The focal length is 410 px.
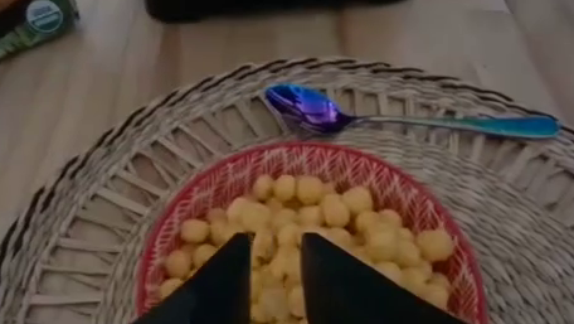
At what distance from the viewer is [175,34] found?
0.325 m

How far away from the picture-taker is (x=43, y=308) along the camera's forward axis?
0.187m

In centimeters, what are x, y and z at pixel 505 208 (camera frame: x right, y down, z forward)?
(11.7, 2.6, 23.1)

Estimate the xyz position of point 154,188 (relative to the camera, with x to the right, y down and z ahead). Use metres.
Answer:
(-0.078, 0.016, 0.233)

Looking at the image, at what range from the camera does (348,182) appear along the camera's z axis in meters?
0.173

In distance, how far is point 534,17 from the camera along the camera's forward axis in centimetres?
34.4

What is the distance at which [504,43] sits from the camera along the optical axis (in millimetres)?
324

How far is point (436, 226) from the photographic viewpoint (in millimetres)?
159

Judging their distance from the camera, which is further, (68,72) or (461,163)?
(68,72)

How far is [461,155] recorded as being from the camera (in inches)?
9.93

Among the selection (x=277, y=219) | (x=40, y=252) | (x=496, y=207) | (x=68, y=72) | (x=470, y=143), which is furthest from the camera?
(x=68, y=72)

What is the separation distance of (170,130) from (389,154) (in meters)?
0.137

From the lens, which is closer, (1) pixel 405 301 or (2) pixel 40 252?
(1) pixel 405 301

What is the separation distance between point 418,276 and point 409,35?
234 mm

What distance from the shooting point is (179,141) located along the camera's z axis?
0.254 metres

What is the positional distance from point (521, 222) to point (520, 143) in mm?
57

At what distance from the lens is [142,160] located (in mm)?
244

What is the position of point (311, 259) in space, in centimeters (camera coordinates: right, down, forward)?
(0.5, 2.2, 9.3)

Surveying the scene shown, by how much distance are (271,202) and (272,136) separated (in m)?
0.096

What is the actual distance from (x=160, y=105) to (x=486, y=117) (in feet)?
0.694

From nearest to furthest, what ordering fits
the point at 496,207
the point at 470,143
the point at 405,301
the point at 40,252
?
the point at 405,301, the point at 40,252, the point at 496,207, the point at 470,143

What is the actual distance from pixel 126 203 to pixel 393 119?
0.171 meters
